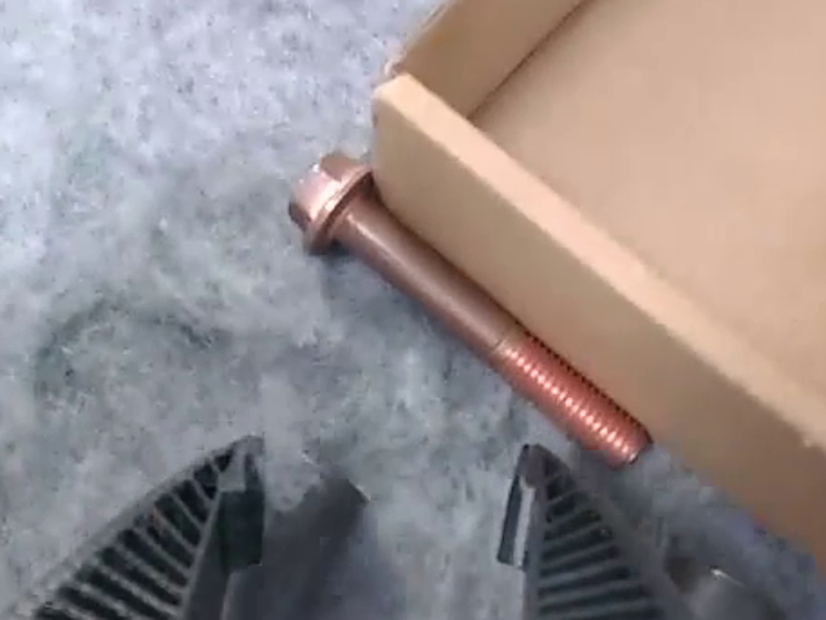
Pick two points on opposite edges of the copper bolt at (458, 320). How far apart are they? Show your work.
True span ≈ 7.0 cm
Edges: (308, 177), (593, 449)
Span in pixels = sqrt((593 - 308)^2 + (449 - 177)^2) = 394 px
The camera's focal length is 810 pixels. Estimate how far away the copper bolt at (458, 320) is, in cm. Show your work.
Depth = focal length * true span / span in pixels = 810 * 7.0 / 394 = 14.4 cm
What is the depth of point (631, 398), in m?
0.136
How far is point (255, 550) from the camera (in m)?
0.121
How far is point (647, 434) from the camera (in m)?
0.142
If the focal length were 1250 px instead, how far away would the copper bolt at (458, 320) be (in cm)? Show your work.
Depth = focal length * true span / span in pixels = 1250 * 7.0 / 394 = 22.2 cm
